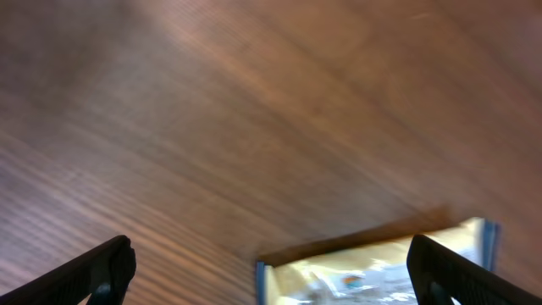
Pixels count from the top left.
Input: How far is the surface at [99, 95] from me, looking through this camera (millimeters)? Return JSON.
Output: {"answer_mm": 201}
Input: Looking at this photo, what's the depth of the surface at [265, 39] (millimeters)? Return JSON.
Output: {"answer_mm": 220}
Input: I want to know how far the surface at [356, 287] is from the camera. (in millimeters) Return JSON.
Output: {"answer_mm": 249}
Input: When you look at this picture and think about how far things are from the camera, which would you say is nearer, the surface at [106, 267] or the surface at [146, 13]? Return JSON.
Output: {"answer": "surface at [106, 267]"}
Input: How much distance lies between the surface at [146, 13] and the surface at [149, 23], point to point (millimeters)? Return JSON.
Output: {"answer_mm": 7}
